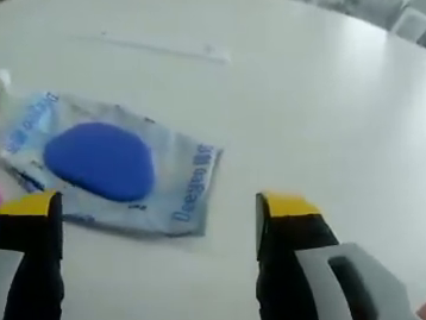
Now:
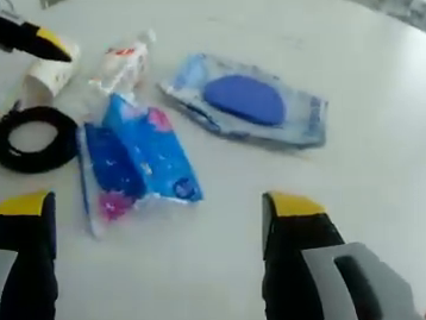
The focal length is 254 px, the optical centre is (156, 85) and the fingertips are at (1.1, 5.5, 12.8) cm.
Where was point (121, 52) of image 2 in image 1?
out of view
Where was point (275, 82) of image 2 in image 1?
[147, 127]
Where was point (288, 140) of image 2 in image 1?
[149, 229]
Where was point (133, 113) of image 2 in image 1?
out of view
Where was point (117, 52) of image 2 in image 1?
out of view
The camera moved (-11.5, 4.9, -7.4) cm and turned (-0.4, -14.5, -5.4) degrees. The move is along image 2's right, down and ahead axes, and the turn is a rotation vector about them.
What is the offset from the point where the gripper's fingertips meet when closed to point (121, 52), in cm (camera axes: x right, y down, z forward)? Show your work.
In image 1: out of view, so can't triangulate
Depth by eye ≈ 33.2 cm
Right of the camera = (x − centre x) × depth / focal length = (121 − 156) × 33.2 / 254 = -4.6 cm
Down from the camera = (y − centre y) × depth / focal length = (52 − 85) × 33.2 / 254 = -4.3 cm
From the fingertips = (right, down, depth) − fingertips = (-4.6, -4.3, 33.2) − (1.1, 5.5, 12.8) = (-5.7, -9.8, 20.4) cm
Would closing now pinch that exact spot? no
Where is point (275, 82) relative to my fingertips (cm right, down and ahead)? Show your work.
In image 1: (147, 127)
Lens distortion: too large to triangulate
Depth by eye ≈ 32.5 cm
Right of the camera ≈ 16.5 cm
Down from the camera ≈ -0.4 cm
From the fingertips = (right, down, depth) − fingertips = (16.5, -0.4, 32.5) − (1.1, 5.5, 12.8) = (15.4, -5.9, 19.7) cm
Would closing now pinch that exact spot? no
